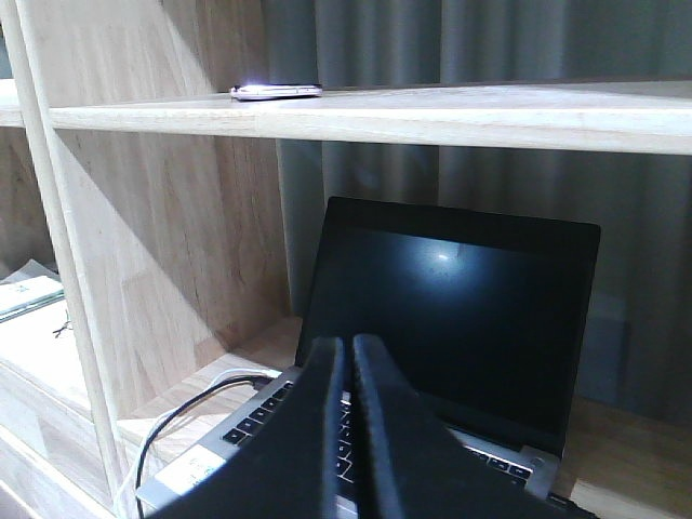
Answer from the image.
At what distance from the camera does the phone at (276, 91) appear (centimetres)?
41.8 cm.

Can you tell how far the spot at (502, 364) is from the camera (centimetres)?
51.6 cm.

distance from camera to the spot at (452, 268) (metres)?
0.559 m.

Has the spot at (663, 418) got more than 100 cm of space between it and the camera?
No.

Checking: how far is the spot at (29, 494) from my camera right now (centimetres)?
85.8 cm.

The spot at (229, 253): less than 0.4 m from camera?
No.

